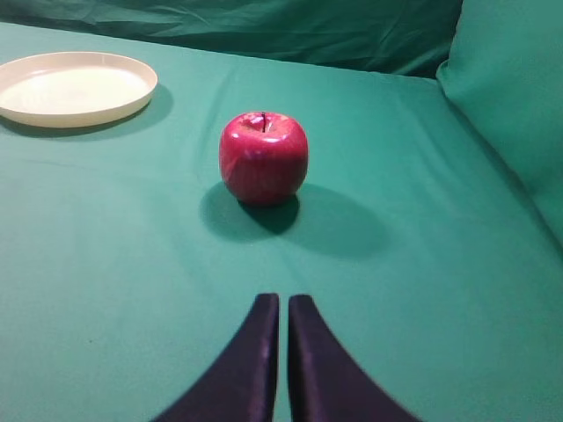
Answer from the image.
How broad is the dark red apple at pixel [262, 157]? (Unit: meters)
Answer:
0.071m
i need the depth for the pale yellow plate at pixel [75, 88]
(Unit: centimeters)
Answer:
51.3cm
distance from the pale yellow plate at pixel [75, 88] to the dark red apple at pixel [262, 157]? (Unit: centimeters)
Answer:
31.0cm
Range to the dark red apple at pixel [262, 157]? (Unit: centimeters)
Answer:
32.7cm
